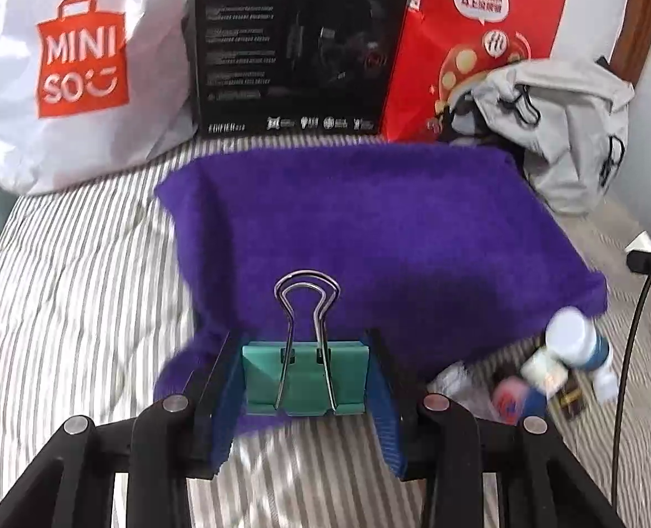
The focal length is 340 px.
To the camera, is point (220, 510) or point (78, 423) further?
point (220, 510)

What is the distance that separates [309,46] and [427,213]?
20.3 centimetres

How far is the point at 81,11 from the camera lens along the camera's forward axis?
0.153m

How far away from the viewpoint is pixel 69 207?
26.6 cm

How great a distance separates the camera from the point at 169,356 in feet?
0.660

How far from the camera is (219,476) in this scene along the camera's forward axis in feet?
0.525

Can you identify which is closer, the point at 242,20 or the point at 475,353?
the point at 475,353

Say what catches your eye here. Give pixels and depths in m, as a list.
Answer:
- black box (299, 32): 0.276 m
- red bag (470, 28): 0.277 m
- white bag (87, 50): 0.175 m

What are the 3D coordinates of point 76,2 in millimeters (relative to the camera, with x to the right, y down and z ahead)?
(-185, -198, 146)

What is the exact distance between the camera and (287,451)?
0.579 ft

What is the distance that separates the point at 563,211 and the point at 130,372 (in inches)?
19.18

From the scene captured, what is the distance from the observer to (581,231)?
1.150 feet

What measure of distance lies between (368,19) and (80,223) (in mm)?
345

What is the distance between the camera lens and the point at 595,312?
26.0 cm

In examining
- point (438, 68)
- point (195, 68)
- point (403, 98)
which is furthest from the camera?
point (403, 98)

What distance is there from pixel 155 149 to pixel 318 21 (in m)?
0.209

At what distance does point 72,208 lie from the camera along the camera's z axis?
0.872 feet

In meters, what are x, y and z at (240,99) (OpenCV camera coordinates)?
(-0.088, -0.173, 0.320)
